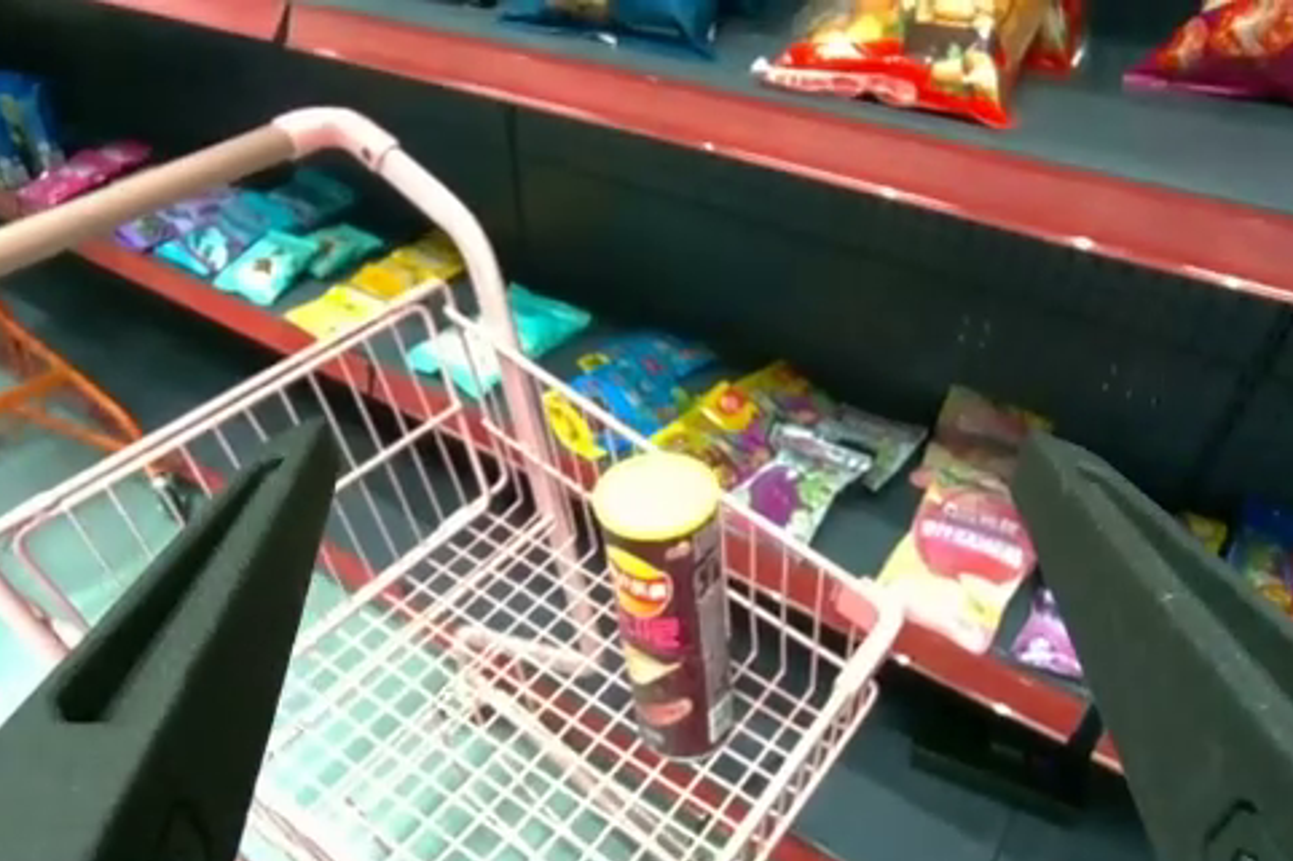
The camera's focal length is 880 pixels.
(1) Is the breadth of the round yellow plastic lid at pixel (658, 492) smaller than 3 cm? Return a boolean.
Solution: false
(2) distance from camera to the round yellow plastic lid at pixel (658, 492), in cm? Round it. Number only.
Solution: 48
